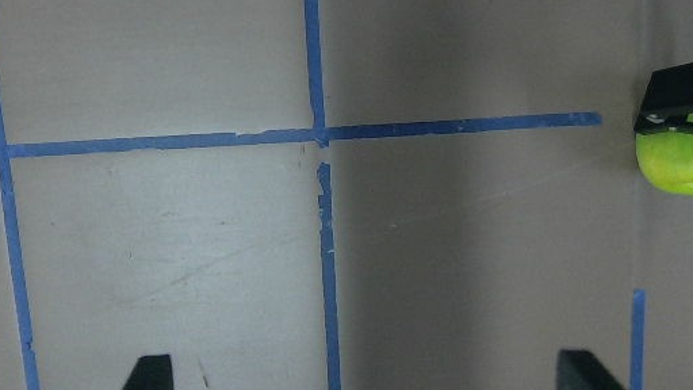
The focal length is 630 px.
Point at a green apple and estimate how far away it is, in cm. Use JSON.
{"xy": [682, 164], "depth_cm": 40.6}
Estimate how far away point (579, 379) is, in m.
0.132
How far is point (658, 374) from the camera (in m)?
0.496
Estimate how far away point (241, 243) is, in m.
0.479
